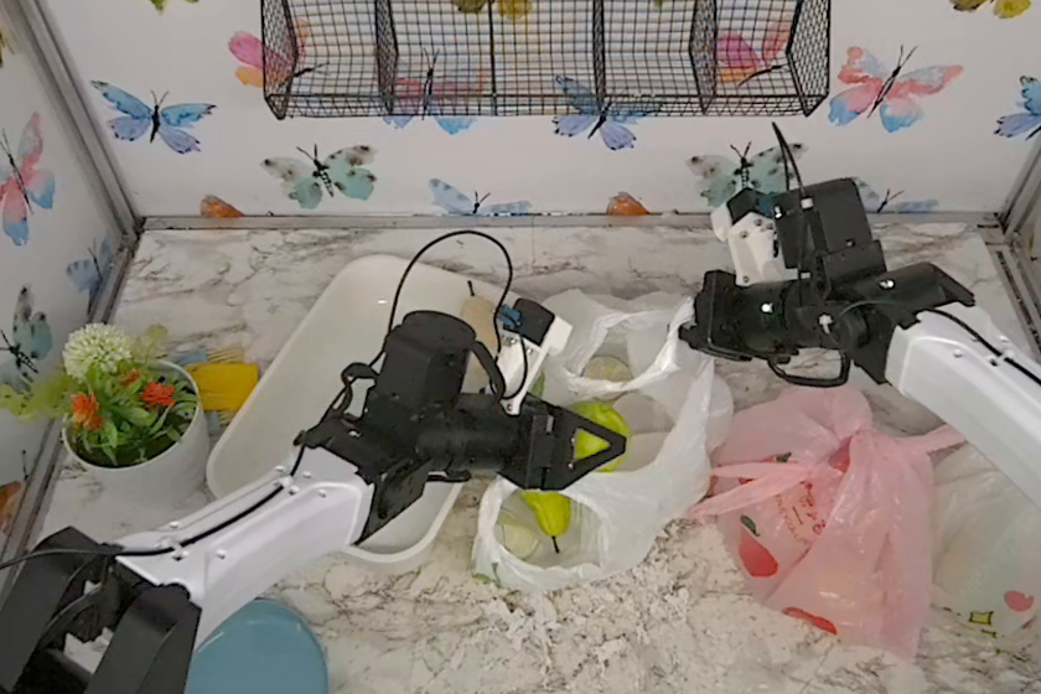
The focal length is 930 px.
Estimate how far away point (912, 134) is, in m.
1.17
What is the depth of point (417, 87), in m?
1.12
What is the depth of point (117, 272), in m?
1.24
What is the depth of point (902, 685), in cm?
86.0
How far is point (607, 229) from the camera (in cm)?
123.9
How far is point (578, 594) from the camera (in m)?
0.92
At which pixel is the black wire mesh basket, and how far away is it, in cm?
(342, 16), 99.8 cm
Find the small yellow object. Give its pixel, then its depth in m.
(222, 386), 1.102 m
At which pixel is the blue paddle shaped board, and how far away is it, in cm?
(280, 674), 86.2 cm
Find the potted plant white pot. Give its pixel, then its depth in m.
(119, 398), 0.856 m
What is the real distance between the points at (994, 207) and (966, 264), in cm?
13.8
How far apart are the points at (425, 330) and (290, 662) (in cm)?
38.6
